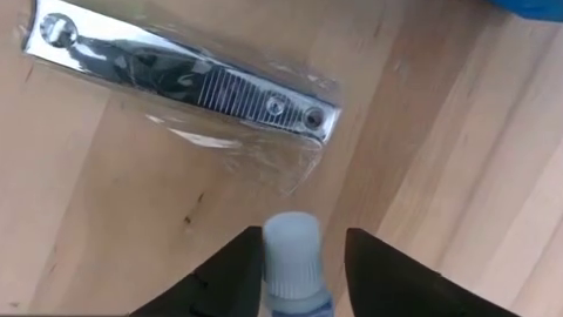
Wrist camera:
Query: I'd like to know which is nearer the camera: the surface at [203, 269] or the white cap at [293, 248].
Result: The surface at [203, 269].
